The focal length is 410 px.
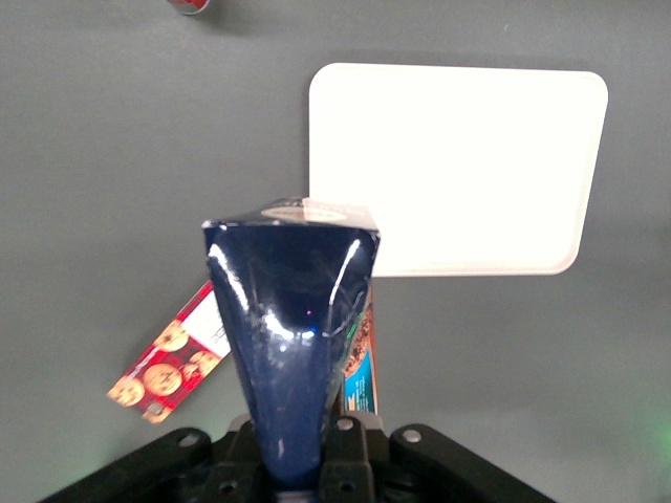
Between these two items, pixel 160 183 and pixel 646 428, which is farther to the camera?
pixel 646 428

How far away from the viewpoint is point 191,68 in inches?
17.17

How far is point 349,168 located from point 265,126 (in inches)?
4.19

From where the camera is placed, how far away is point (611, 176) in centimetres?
51.1

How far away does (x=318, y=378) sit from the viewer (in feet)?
0.347

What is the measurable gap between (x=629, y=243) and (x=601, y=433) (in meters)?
0.307

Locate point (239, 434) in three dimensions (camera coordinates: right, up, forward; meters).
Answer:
(-0.028, -0.050, 0.114)

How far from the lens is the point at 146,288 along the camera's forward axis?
19.61 inches

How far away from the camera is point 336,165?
0.476m

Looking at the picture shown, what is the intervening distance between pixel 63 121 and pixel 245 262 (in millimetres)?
454

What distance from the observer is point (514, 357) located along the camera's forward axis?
1.886ft

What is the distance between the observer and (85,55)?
42.3 centimetres

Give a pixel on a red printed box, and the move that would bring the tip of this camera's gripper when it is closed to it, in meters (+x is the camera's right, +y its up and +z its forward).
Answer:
(172, 355), offset (-0.187, -0.066, 0.322)

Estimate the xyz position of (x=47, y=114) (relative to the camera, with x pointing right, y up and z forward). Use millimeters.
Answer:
(-312, 153, 434)

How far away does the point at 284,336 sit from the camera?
4.10 inches

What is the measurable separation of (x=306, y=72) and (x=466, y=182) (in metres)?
0.227

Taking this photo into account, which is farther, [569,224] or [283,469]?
[569,224]

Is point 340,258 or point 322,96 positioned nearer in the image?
point 340,258
